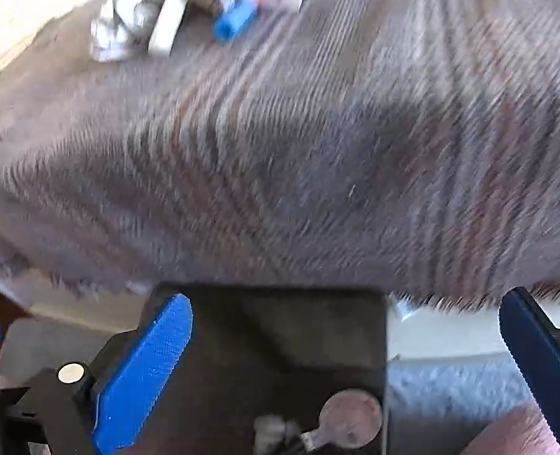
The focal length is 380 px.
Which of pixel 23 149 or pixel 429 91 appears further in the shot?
pixel 23 149

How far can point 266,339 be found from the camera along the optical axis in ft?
1.288

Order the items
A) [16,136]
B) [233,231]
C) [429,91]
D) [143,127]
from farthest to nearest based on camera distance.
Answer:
[16,136]
[233,231]
[143,127]
[429,91]

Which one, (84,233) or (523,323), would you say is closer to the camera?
(523,323)

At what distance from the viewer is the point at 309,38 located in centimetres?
15.5

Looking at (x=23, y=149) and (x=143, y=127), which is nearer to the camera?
(x=143, y=127)

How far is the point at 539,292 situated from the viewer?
0.200 meters

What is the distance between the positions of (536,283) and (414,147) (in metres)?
0.141

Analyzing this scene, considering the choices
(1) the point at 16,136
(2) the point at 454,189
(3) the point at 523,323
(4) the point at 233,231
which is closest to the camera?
(3) the point at 523,323

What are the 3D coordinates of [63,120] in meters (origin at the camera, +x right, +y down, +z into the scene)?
(-0.134, -0.060, 0.200)

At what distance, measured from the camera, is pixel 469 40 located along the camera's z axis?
11.9cm

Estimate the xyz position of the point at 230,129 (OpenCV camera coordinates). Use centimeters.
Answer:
(-1.9, -3.5, 13.7)

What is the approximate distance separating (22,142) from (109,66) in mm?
80

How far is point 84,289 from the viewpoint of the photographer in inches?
12.60

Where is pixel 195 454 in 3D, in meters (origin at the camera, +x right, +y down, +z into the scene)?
(-0.115, 0.280, 0.407)

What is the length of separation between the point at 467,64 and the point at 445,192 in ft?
0.163

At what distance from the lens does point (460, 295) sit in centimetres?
21.4

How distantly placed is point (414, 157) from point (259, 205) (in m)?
0.069

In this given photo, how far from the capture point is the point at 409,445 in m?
0.362

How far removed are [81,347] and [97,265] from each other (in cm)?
40.3

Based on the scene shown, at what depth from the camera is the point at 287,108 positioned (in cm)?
12.9

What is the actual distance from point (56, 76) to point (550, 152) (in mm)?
359

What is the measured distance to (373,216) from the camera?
0.157 metres
